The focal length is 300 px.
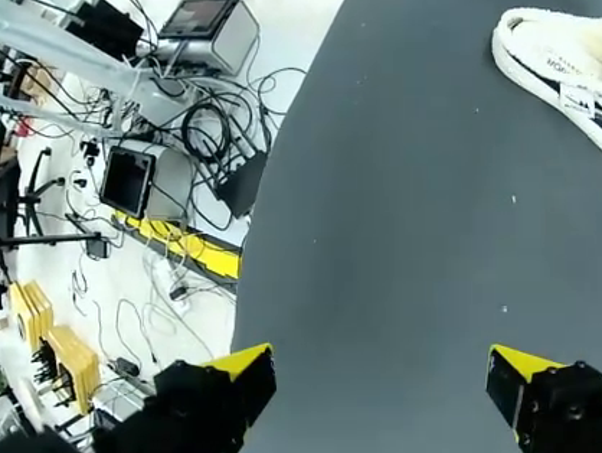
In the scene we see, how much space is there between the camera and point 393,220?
25.5 cm

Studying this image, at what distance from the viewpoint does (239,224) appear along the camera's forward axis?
40.52 inches

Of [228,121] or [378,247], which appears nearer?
[378,247]

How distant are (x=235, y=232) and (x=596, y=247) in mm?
993

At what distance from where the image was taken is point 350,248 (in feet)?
0.871

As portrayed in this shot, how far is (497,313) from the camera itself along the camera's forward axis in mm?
228

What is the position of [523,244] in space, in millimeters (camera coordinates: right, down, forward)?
(200, 16, 220)

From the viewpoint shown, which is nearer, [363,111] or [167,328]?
[363,111]

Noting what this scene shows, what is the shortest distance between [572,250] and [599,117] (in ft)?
0.473

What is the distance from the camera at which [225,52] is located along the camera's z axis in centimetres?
88.5

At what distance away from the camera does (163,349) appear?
1284mm

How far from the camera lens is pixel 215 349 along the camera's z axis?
119.1 cm

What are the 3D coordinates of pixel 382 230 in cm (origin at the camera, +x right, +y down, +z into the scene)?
(7.1, 0.3, 25.7)

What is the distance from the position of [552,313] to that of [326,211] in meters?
0.247

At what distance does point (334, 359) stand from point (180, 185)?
88.9 centimetres

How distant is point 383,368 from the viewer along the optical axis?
258mm

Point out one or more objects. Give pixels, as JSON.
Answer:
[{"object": "shoe", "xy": [589, 90]}]

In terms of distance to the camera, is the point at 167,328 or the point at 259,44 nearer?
the point at 259,44
